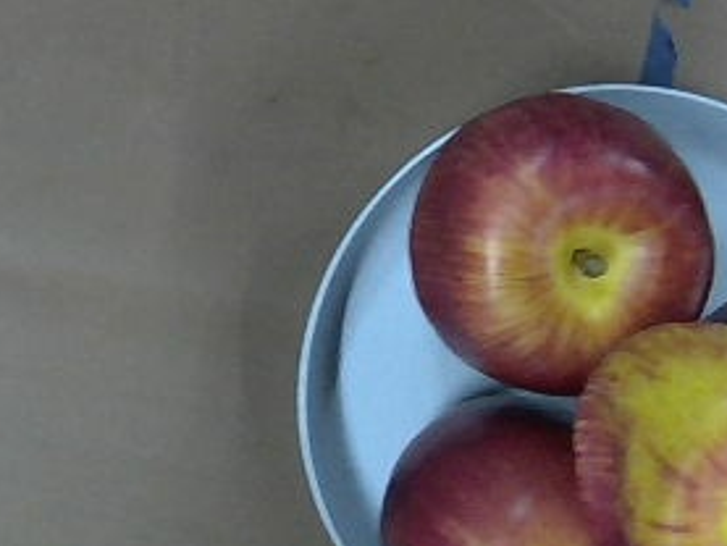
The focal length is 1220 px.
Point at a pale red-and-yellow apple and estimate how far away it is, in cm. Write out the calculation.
Position in the image: (562, 232)
Edges: (428, 317), (677, 157)
Size in pixels = √((677 − 428)² + (317 − 157)²) = 296 px
Physical size ≈ 7.3 cm
Distance = focal length × physical size / size in pixels = 1220 × 7.3 / 296 = 30.1 cm
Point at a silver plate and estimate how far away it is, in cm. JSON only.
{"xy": [376, 371], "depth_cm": 35.4}
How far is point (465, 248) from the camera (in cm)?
30.0
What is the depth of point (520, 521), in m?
0.31
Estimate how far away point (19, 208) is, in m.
0.36
